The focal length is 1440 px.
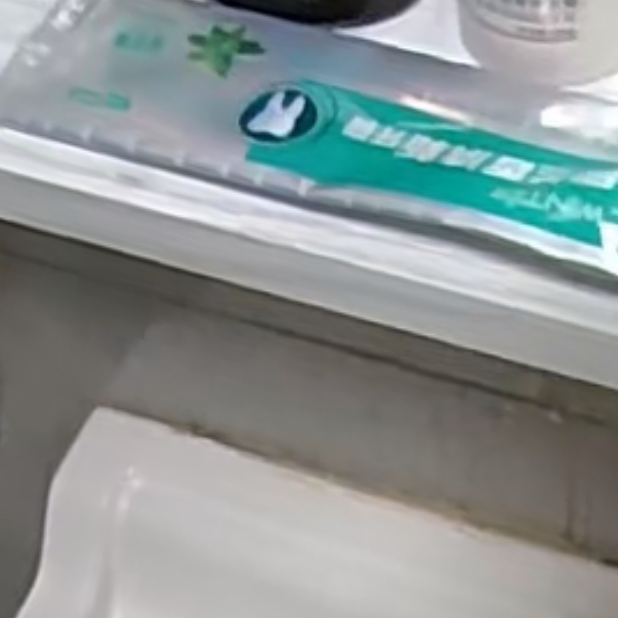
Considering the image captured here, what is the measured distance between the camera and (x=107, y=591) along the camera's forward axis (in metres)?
0.598

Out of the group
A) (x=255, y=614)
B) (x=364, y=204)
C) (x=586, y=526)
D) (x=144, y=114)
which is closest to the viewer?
(x=364, y=204)

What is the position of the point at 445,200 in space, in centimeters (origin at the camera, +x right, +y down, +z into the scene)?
(2.3, -1.8, 24.4)

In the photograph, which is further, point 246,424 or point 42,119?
point 246,424

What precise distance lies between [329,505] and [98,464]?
9.8 centimetres

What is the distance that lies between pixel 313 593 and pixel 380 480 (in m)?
0.054

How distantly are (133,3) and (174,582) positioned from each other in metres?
0.334

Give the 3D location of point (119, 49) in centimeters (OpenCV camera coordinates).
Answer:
(-3.7, -5.0, 29.0)

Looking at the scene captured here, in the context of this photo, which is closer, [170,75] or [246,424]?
[170,75]

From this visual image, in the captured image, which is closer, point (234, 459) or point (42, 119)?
point (42, 119)

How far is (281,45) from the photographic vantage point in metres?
0.281

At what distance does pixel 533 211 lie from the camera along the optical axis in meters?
0.239

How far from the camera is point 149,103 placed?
0.909 ft

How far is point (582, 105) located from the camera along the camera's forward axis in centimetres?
25.9

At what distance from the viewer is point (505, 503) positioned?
0.536m

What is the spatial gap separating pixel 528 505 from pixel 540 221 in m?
0.307

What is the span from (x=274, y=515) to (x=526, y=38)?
0.347 meters

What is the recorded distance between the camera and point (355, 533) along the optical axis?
0.571 meters

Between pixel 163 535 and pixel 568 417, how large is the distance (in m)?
0.193

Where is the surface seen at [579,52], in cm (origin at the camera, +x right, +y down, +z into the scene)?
(5.0, -4.7, 26.6)

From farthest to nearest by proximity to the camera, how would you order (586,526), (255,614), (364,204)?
(255,614) → (586,526) → (364,204)

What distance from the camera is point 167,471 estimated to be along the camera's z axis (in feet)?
1.925

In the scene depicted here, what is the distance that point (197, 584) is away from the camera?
586mm
